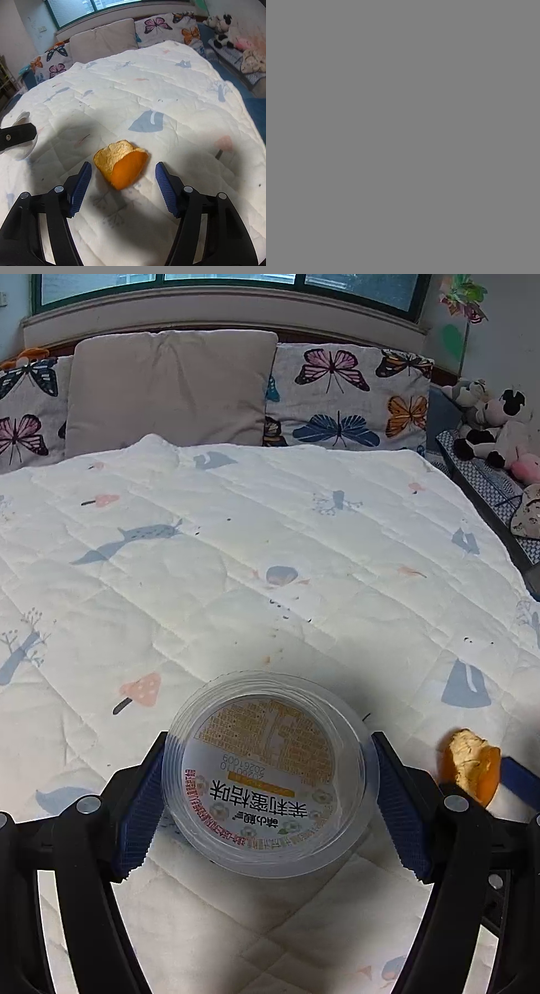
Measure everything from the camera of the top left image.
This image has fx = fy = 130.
Between the surface at (159, 31) and the surface at (206, 148), what's the distance?
978 mm
Between the surface at (156, 201) and the quilt located at (143, 86), what's the distance?
183 mm
Between the surface at (44, 174) and the peel located at (121, 163), what's the distance?
126 mm
Between the surface at (101, 80) and the surface at (117, 41), what's the distance?
770 mm
